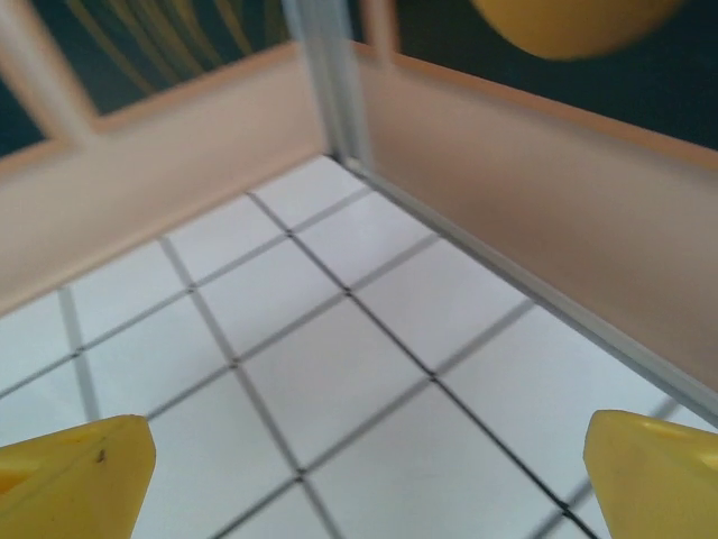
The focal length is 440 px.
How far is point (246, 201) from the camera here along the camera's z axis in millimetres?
466

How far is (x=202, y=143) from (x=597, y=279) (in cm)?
38.7

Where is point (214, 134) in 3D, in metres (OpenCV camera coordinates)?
(-0.150, -0.146, 0.460)

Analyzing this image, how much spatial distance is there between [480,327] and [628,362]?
0.091 metres

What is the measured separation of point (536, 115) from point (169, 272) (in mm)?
331

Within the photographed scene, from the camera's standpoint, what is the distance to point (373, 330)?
31.9cm

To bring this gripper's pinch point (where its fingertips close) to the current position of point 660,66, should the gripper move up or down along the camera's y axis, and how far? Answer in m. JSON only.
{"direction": "up", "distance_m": 0.141}

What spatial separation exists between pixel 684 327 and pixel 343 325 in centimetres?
21.8

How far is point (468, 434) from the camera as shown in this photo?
0.836 feet

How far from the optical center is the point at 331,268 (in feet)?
1.221

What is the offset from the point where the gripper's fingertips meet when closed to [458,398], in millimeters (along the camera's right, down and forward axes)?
(59, 42, 179)

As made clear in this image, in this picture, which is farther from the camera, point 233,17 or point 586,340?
point 233,17

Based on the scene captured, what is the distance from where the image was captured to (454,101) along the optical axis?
0.364 m

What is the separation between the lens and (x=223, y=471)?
0.264m

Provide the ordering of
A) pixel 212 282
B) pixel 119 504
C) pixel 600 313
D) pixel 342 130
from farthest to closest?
pixel 342 130 → pixel 212 282 → pixel 600 313 → pixel 119 504

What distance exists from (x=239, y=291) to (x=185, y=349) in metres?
0.064

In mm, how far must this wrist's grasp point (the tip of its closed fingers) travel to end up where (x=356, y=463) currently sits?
177

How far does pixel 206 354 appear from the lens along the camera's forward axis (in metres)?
0.330

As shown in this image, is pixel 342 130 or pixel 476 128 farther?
pixel 342 130

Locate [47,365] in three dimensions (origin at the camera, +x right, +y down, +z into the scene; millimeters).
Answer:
(-247, 72, 349)

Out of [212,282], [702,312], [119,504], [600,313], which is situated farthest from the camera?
[212,282]

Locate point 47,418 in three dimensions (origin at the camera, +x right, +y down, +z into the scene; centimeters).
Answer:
(-22.2, 10.3, 31.3)

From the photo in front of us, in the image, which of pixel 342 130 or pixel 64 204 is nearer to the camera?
pixel 64 204

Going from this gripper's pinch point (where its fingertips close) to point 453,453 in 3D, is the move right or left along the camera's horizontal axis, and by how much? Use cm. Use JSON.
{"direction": "right", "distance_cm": 5.2}

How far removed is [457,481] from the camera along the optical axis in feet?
0.781

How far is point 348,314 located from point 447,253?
97 mm

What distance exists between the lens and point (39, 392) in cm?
33.1
